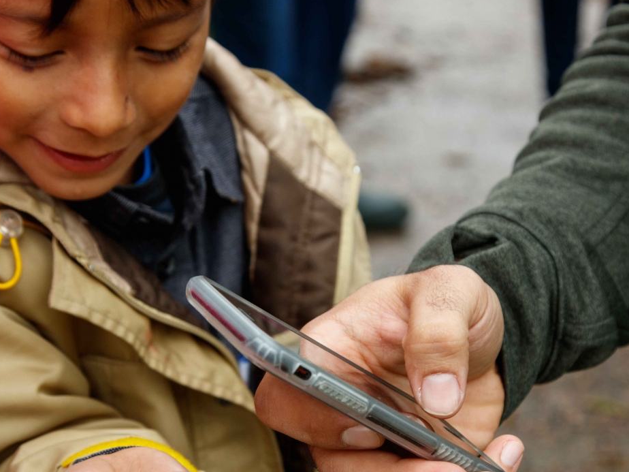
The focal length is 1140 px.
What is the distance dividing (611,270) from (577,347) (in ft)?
0.42

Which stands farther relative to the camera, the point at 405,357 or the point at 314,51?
the point at 314,51

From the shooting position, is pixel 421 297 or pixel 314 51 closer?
pixel 421 297

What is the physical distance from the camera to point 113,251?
1.60 m

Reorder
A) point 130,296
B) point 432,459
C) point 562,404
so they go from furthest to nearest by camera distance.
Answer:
1. point 562,404
2. point 130,296
3. point 432,459

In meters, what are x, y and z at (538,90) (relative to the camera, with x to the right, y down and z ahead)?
(1.05, -0.68, 5.37)

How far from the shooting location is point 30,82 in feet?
4.72

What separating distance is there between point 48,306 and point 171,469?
32 cm

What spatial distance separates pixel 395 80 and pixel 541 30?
1469 mm

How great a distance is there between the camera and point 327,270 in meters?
1.75

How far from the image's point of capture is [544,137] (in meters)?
1.74

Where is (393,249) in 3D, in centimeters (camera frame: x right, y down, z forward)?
(29, 5, 414)

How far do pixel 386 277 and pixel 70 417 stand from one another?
1.47 ft

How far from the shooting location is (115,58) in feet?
4.73

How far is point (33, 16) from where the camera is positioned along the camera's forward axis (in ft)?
4.56

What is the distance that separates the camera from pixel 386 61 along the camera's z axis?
5538mm

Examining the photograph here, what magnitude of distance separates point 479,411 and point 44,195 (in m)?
0.65

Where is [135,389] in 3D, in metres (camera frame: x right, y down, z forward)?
(-0.25, 0.22, 1.60)

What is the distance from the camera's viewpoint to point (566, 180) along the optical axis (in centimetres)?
166

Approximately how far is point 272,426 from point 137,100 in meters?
0.46

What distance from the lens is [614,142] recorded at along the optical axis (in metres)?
1.70

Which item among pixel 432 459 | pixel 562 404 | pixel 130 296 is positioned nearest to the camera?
pixel 432 459
